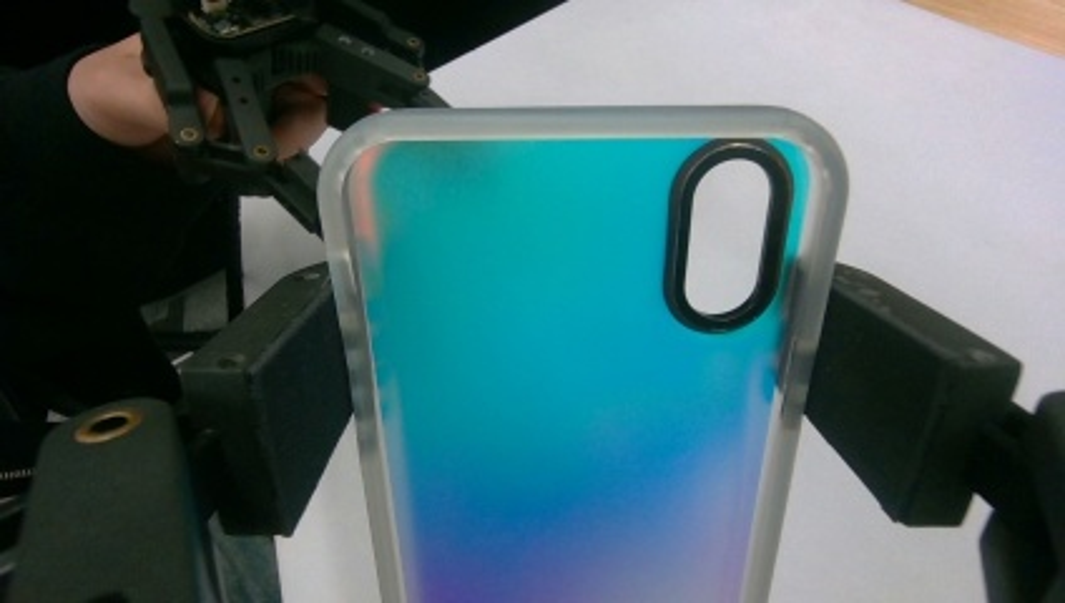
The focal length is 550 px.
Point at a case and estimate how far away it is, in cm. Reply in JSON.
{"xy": [553, 415], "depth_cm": 8.2}
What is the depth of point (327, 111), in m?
0.25
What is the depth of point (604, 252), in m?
0.07
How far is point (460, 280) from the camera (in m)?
0.07
